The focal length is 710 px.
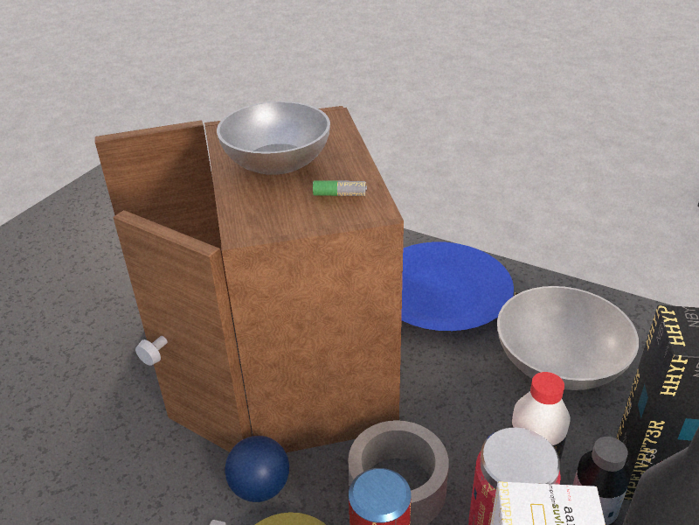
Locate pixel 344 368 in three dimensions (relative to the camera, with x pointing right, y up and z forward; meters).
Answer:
(-0.005, -0.110, 0.740)

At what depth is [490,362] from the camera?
35.47 inches

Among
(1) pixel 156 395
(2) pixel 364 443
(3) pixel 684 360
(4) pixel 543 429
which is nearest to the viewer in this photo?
(3) pixel 684 360

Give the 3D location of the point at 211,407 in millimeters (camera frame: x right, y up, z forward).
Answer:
(-149, -155, 765)

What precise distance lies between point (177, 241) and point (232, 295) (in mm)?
69

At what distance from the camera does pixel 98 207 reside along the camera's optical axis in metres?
1.212

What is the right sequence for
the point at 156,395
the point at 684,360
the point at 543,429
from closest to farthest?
the point at 684,360
the point at 543,429
the point at 156,395

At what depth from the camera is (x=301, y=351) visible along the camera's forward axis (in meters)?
0.711

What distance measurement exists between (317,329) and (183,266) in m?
0.145

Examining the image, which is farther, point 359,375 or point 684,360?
point 359,375

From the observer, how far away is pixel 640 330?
94.0 centimetres

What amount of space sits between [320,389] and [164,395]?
7.55 inches

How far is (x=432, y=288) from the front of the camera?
1.014 meters

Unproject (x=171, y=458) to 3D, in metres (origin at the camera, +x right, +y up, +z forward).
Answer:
(-0.199, -0.219, 0.798)

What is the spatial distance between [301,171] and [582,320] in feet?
1.445

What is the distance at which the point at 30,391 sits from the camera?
0.883 metres

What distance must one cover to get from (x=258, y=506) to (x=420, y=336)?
315 millimetres

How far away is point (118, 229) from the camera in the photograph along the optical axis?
0.674 metres

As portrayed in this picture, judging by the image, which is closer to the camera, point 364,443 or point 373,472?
point 373,472

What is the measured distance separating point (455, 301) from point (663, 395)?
379 millimetres

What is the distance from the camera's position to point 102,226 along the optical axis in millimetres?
1168

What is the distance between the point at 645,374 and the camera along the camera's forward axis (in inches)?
27.19

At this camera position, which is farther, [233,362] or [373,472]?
[233,362]
